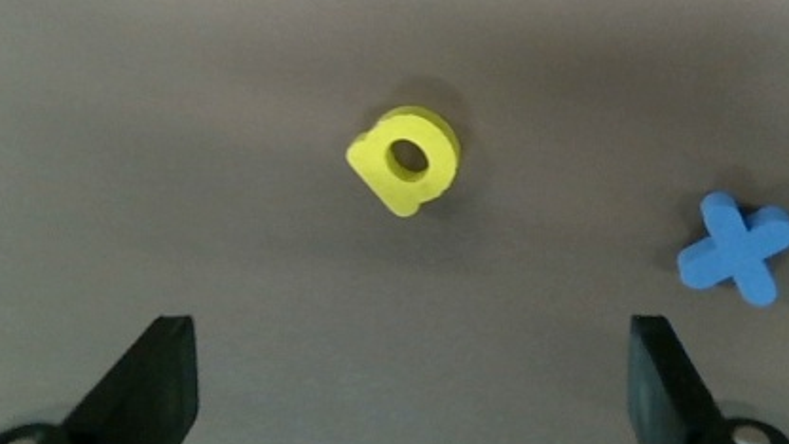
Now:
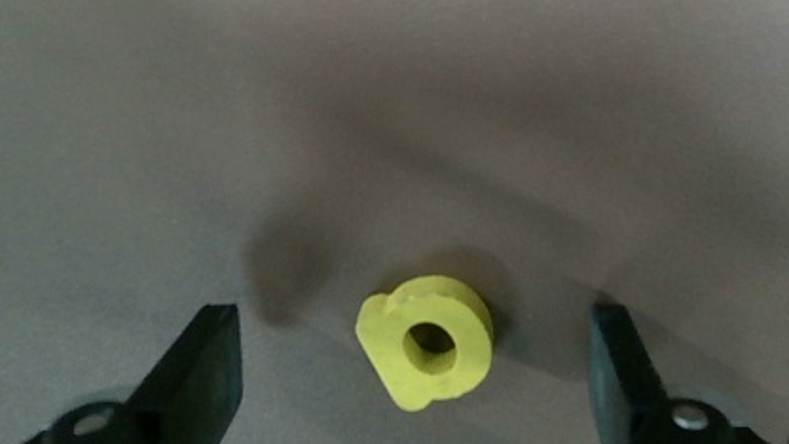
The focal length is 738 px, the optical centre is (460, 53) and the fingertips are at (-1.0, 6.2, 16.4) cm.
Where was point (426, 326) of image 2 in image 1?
[402, 142]
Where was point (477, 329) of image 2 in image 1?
[442, 141]
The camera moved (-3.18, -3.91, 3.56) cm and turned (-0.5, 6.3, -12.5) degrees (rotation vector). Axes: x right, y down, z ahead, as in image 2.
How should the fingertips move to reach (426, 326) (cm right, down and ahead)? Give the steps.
Match in image 1: (402, 142)
Lens distortion: small
Corrected for the turn = (402, 142) rotated by (0.5, -6.3, 12.5) degrees = (302, 113)
Shift in y = 113 − 326 = -213 px
Pixels from centre = 113 − 53 = 60 px
Depth = (focal length × move down − pixels from centre × move ahead) / shift = (738 × (-3.91) − 60 × 3.56) / (-213) = (-2885.58 − 213.6) / (-213) = -3099.18 / (-213) = 14.6 cm
Right of the camera = (x − centre x) × depth / focal length = (426 − 460) × 14.6 / 738 = -0.7 cm
Down from the camera = (y − centre y) × depth / focal length = (326 − 53) × 14.6 / 738 = 5.4 cm
From the fingertips = (right, down, depth) − fingertips = (-0.7, 5.4, 14.6) − (-1.0, 6.2, 16.4) = (0.3, -0.8, -1.8) cm
Between the fingers? yes
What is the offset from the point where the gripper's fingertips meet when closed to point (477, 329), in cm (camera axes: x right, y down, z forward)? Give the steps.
Match in image 1: (442, 141)
Lens distortion: small
Corrected for the turn = (442, 141) rotated by (0.5, -6.3, 12.5) degrees = (343, 120)
Shift in y = 120 − 329 = -209 px
Pixels from centre = 120 − 53 = 67 px
Depth = (focal length × move down − pixels from centre × move ahead) / shift = (738 × (-3.91) − 67 × 3.56) / (-209) = (-2885.58 − 238.52) / (-209) = -3124.1 / (-209) = 14.9 cm
Right of the camera = (x − centre x) × depth / focal length = (477 − 460) × 14.9 / 738 = 0.3 cm
Down from the camera = (y − centre y) × depth / focal length = (329 − 53) × 14.9 / 738 = 5.6 cm
From the fingertips = (right, down, depth) − fingertips = (0.3, 5.6, 14.9) − (-1.0, 6.2, 16.4) = (1.3, -0.6, -1.5) cm
Between the fingers? yes
